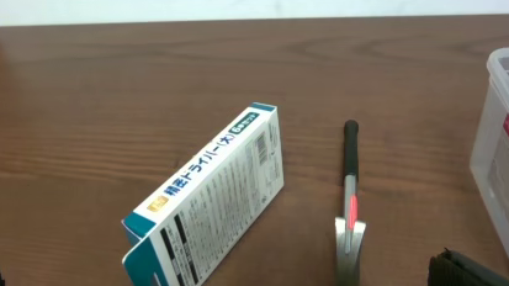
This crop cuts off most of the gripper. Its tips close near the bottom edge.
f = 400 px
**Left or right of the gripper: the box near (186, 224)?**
Left, no doubt.

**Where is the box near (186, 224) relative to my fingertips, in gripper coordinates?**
Move 1.0 inches to the left, 3.0 inches down and 4.4 inches forward.

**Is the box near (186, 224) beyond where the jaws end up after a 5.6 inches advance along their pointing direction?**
Nope

